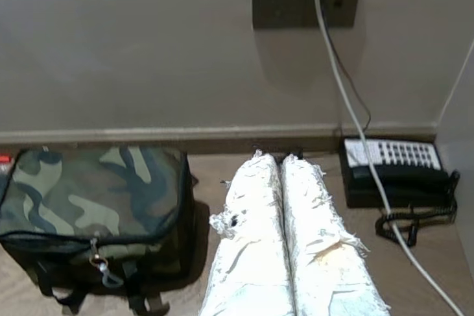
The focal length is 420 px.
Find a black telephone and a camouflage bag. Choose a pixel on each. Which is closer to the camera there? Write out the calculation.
Black telephone: at (420, 185), depth ~ 83.6 cm
Camouflage bag: at (92, 221), depth ~ 68.7 cm
Depths: 68.7 < 83.6
Closer to the camera: camouflage bag
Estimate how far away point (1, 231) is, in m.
0.678
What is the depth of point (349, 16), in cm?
71.6
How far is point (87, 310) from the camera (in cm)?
77.2
